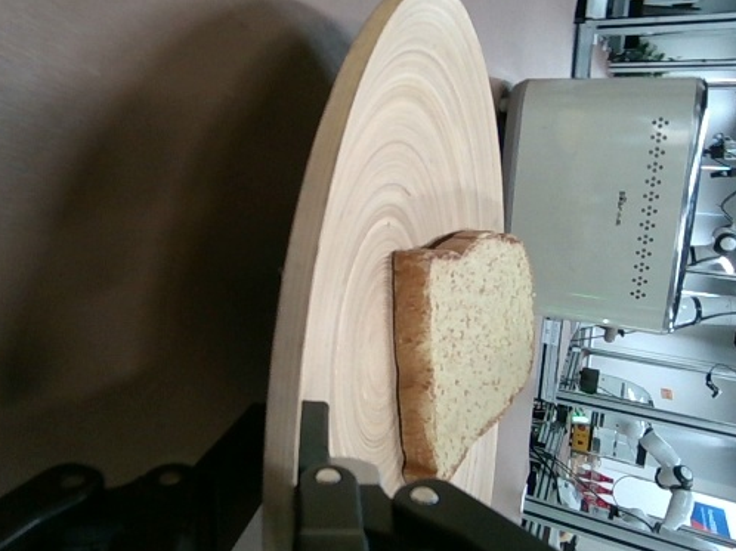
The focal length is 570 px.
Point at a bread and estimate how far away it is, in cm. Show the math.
Location: (478, 339)
Edge pixels: (459, 232), (469, 451)
Size in the image = √((469 − 459)² + (451 − 232)²) = 219 px
Actual size ≈ 9.8 cm
Depth = focal length × actual size / size in the image = 570 × 9.8 / 219 = 25.5 cm
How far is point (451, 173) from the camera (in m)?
0.276
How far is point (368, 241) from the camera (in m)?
0.206
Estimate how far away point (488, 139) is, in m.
0.308
